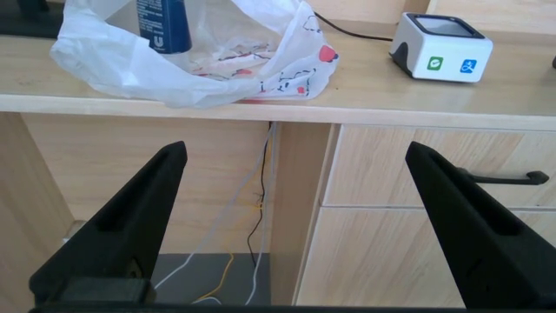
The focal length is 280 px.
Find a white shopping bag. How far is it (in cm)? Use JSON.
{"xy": [217, 70], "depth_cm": 35.9}
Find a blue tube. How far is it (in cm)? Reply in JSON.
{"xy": [163, 21], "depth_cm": 30.6}
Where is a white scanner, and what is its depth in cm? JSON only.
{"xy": [439, 48], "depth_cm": 36.9}
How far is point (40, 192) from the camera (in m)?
0.891
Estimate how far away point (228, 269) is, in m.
1.148
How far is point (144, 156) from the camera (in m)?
0.905
